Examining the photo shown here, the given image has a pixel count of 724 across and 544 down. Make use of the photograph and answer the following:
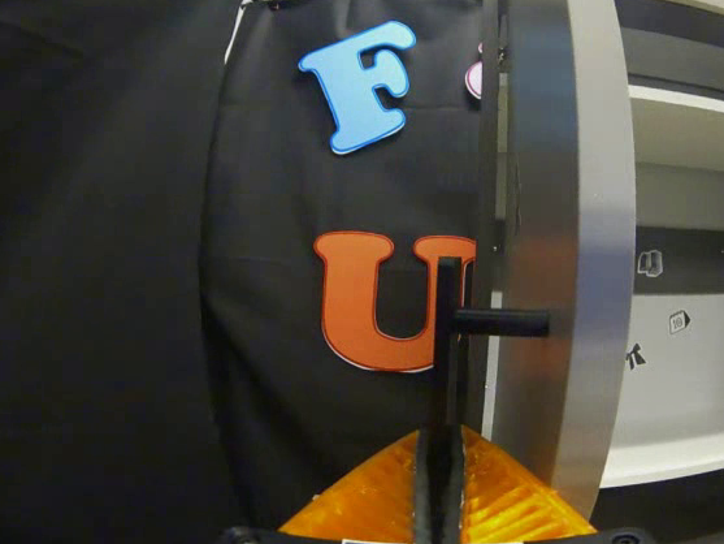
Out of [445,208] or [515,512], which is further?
[445,208]

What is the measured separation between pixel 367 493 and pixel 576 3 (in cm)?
17.5

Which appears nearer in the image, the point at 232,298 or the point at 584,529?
the point at 584,529

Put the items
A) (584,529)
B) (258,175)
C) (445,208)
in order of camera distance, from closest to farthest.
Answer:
(584,529)
(445,208)
(258,175)

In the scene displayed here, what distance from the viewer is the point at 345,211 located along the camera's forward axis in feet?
2.065

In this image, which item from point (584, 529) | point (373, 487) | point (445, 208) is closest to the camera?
point (584, 529)

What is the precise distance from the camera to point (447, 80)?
573mm

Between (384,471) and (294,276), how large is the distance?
1.829 ft

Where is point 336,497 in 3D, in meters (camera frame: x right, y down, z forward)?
(-0.011, 0.070, 0.099)

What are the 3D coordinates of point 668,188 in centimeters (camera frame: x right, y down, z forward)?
(31.5, -9.9, 33.8)

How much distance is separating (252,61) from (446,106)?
375 millimetres

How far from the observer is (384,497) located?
0.099 metres

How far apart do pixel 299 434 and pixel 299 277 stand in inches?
12.37

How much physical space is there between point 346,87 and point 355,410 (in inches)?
23.41

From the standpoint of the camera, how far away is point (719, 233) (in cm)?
32.2

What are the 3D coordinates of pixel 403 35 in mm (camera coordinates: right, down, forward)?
(48, -441, 585)

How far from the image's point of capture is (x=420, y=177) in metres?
0.596

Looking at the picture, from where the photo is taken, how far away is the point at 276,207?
2.152 feet

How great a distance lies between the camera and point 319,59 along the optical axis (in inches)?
24.74

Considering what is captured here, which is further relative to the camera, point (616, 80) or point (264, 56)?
point (264, 56)

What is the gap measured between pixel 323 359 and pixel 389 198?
305 millimetres

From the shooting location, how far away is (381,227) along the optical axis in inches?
24.28

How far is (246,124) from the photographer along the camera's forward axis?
0.663 metres
